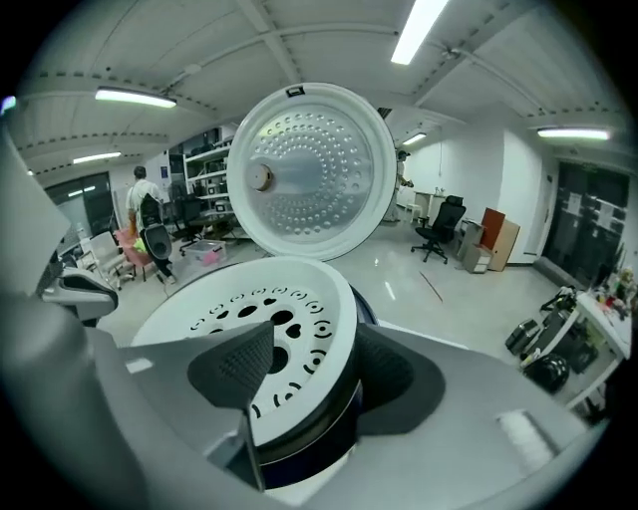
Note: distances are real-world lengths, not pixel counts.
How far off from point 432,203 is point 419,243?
3.648ft

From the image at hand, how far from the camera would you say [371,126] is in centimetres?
14.6

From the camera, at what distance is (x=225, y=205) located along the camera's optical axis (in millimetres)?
2754

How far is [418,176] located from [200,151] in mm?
5374

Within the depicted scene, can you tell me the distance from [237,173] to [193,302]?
0.212 m

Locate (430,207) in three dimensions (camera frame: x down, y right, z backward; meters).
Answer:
(-0.997, 2.625, -2.934)

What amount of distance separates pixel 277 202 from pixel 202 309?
0.184m

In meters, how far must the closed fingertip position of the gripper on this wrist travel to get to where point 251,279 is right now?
0.084

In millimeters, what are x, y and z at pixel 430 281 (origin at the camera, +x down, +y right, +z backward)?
(394, 1462, -1653)

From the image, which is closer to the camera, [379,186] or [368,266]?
[379,186]

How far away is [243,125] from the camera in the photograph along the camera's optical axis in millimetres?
187

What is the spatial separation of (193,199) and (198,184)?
0.399 metres

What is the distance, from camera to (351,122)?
0.155 meters

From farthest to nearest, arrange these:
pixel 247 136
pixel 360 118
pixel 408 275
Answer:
pixel 408 275 > pixel 247 136 > pixel 360 118

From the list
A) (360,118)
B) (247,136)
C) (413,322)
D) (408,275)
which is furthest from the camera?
(408,275)

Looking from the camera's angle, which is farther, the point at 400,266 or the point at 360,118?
the point at 400,266

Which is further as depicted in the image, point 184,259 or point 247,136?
point 184,259

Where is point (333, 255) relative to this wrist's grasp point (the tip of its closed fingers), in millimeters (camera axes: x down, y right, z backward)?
(-46, 32, -111)

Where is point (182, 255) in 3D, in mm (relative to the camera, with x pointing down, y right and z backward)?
(90, -2539, -2319)

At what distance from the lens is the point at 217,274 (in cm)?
15.7

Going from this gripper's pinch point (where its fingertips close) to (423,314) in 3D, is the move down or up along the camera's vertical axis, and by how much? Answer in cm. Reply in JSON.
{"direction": "down", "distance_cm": 56.5}

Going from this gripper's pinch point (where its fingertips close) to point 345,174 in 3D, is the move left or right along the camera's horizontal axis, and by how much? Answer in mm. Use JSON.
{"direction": "right", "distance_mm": 46}

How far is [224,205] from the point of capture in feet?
9.022

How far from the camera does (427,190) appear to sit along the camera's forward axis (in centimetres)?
324.0

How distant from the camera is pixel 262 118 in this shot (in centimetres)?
18.1

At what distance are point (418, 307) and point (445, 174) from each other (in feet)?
10.647

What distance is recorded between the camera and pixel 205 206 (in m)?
2.839
